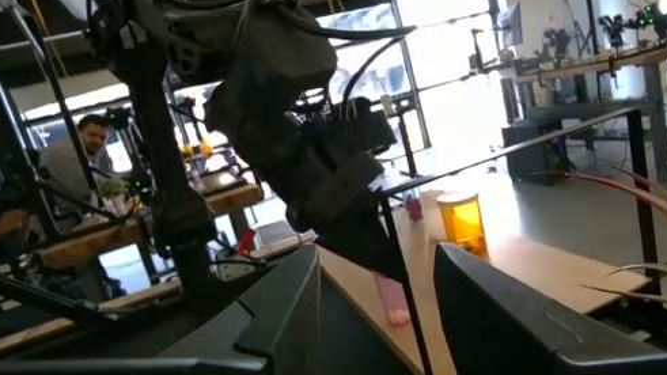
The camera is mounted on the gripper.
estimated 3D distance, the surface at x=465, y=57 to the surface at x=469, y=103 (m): 0.47
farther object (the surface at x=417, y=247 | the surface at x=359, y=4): surface at x=359, y=4
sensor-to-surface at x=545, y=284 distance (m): 0.37
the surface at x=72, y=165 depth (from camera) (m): 2.83
